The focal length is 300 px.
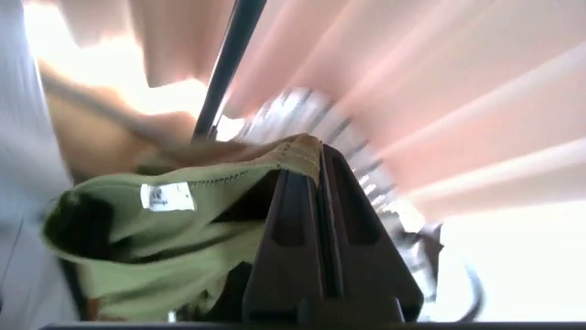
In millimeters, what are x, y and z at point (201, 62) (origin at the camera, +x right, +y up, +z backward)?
(-192, 222, -636)

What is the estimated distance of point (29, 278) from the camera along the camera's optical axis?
1.320 feet

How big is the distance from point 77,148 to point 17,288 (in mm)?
314

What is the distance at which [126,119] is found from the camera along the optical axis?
67.9 cm

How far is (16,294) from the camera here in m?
0.388

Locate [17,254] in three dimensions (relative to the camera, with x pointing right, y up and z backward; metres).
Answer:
(-0.373, -0.120, -0.399)

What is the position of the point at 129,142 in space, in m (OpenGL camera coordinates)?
(-0.369, 0.054, -0.674)

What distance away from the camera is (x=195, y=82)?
2.336 feet

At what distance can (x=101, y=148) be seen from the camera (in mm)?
642

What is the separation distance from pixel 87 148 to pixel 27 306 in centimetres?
33.6

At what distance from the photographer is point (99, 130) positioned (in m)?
0.645

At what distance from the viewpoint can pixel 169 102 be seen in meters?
0.734

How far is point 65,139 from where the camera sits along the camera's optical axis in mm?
615

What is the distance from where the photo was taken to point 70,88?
0.637 meters

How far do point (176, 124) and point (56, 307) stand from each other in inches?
17.14
